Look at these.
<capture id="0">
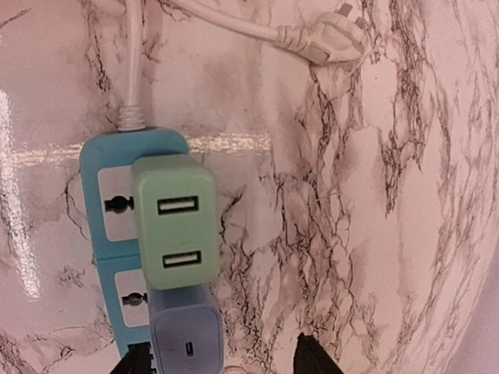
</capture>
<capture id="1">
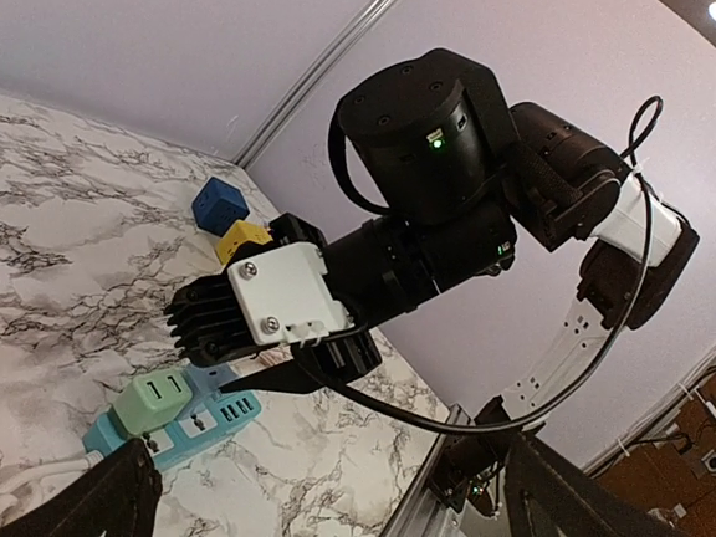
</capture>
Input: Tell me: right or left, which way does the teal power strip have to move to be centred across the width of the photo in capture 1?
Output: right
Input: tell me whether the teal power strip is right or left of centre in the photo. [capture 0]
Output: left
